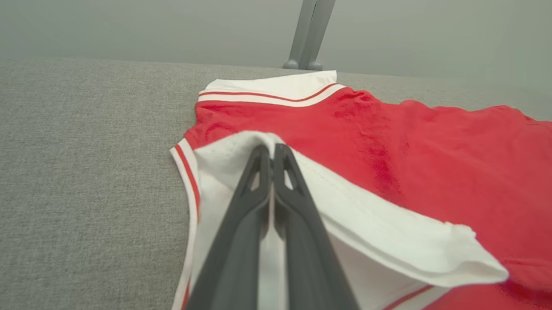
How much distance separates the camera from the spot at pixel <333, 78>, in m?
Estimated at 0.313 meters.
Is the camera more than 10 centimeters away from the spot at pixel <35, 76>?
yes
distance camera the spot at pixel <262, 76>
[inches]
I'd say 14.0 inches.
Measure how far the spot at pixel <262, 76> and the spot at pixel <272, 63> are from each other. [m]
About 0.335 meters.
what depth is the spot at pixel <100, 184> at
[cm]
About 18.2 centimeters.
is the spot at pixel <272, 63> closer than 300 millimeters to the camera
no
